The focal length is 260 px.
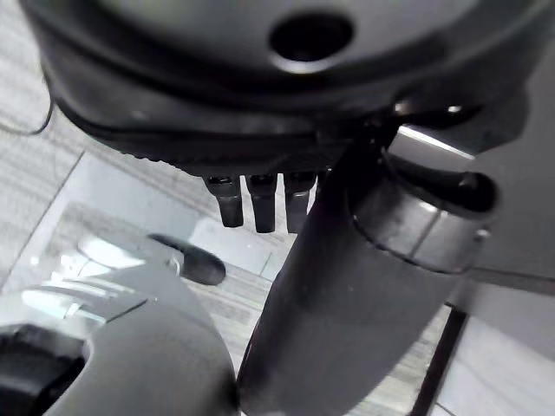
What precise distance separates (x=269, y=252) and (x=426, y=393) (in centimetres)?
64.9

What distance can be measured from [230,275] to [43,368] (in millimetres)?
494

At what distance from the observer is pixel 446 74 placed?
1.87 inches

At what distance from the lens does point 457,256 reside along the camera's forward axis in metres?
0.06

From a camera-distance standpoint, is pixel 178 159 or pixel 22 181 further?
pixel 22 181

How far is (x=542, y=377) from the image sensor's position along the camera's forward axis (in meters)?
0.57

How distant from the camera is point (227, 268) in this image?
2.060 ft

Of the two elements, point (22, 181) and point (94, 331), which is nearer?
point (94, 331)

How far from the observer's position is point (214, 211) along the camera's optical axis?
0.61 m

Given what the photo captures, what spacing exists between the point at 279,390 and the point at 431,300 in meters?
0.06

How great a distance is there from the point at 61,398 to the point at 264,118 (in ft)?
0.46

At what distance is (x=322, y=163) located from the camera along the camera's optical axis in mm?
82

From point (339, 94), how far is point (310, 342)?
0.07 m

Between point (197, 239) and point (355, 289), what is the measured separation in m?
0.59

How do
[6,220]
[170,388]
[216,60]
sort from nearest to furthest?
[216,60]
[170,388]
[6,220]

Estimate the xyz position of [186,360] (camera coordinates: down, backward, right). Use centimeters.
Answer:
(8.9, -16.4, -6.6)

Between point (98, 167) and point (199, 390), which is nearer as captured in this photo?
point (199, 390)

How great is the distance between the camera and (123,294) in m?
0.23

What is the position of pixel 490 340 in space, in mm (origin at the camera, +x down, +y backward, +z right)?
(326, -702, 533)

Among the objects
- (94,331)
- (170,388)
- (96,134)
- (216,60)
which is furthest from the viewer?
(94,331)

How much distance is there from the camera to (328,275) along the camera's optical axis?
2.47 inches

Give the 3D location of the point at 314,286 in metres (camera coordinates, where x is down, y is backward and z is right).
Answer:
(0.017, -0.067, 0.006)

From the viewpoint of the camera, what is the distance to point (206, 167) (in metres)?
0.09
